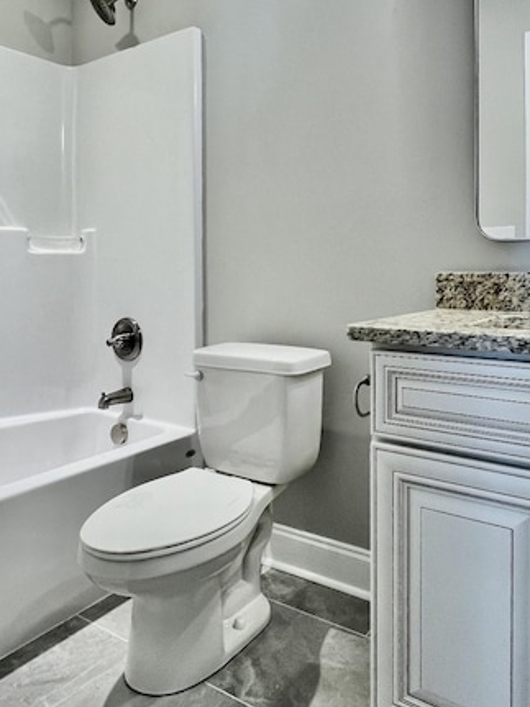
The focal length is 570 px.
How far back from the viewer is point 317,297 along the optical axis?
1.86m

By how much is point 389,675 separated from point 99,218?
6.33 feet

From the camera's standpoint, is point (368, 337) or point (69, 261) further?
point (69, 261)

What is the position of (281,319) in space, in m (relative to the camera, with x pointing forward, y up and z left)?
(1.95, 0.13, -0.06)

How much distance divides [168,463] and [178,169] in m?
1.07

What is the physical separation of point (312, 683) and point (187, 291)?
127 cm

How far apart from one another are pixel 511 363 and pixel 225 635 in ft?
3.63

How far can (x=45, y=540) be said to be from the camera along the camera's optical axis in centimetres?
171

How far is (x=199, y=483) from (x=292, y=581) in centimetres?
62

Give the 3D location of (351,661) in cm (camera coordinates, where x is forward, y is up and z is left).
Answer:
(162, -79, -23)

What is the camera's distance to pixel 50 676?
5.25 ft

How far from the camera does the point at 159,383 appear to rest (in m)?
2.27

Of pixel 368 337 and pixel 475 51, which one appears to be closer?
pixel 368 337

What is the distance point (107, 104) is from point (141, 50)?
11.2 inches

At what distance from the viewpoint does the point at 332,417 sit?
187 centimetres

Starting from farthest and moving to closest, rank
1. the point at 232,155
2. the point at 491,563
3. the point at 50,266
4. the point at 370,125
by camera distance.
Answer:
the point at 50,266, the point at 232,155, the point at 370,125, the point at 491,563

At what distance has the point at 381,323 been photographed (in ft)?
3.77

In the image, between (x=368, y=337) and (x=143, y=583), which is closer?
(x=368, y=337)

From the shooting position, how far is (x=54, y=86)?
233cm

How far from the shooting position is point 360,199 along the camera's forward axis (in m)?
1.72

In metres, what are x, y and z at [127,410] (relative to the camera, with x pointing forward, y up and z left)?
(2.38, -0.21, 0.56)

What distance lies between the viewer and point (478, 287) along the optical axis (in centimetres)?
152

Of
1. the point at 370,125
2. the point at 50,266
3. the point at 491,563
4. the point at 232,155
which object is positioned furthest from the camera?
the point at 50,266
